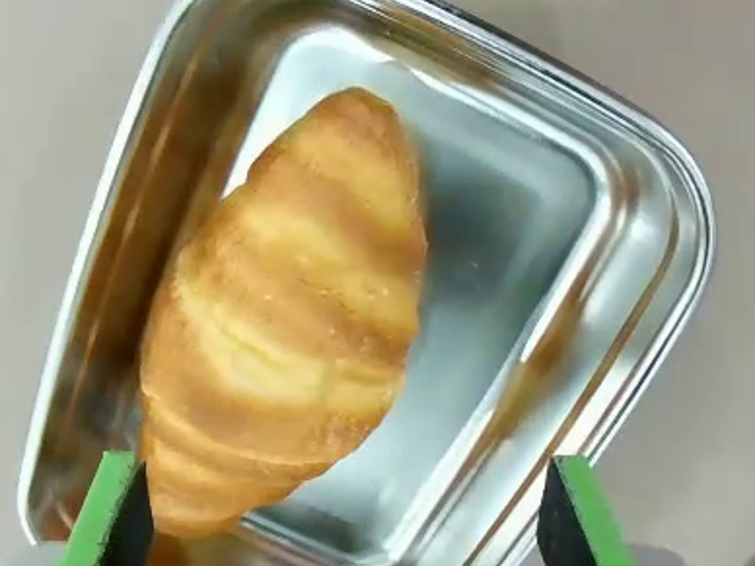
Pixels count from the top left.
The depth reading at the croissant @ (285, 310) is 16 centimeters.
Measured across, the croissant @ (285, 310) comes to 7 centimeters.
